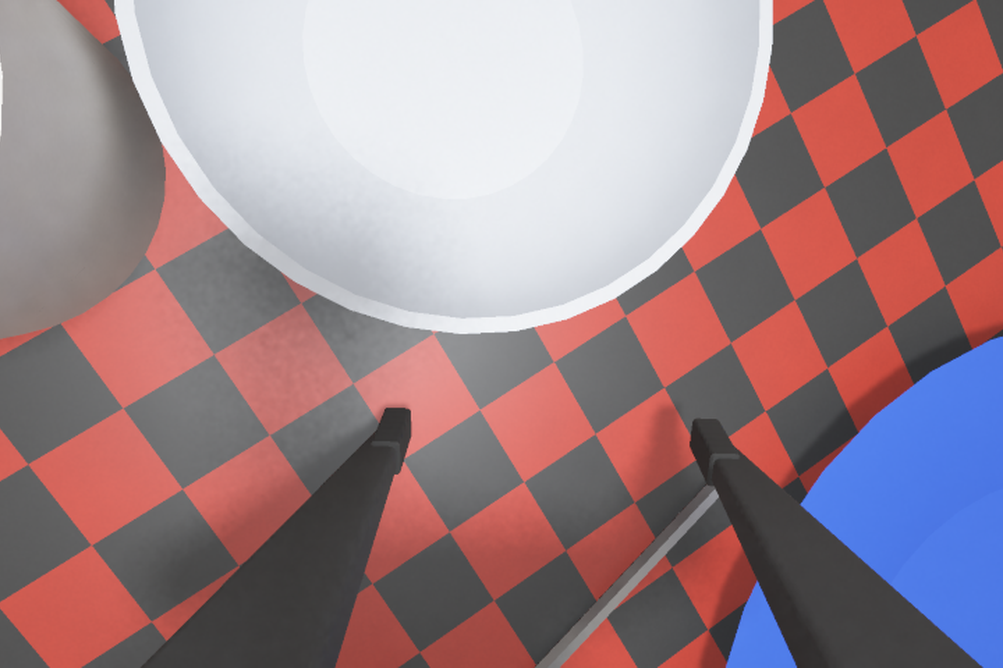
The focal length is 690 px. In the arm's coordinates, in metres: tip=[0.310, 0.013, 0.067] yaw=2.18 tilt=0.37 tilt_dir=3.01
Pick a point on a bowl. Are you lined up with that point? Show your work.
Bowl: at (456, 141)
Going straight down, the gripper lands at: (534, 415)
Error right in the picture ≈ -0.024 m
Error up in the picture ≈ 0.068 m
Picture right, in the arm's axes = (cos(yaw), sin(yaw)) = (cos(2.18), sin(2.18)) = (-0.572, 0.820)
Picture up, in the arm's axes = (-sin(yaw), cos(yaw)) = (-0.820, -0.572)
Move = error right × picture right + error up × picture up = -0.024 × (-0.572, 0.820) + 0.068 × (-0.820, -0.572) = (-0.042, -0.059) m
Goal = tip + move = (0.310, 0.013) + (-0.042, -0.059) = (0.268, -0.046) m
Distance to move = √((-0.042)² + (-0.059)²) = 0.072 m
Lined up (within 0.02 m)? 0.072 ≥ 0.02, so no
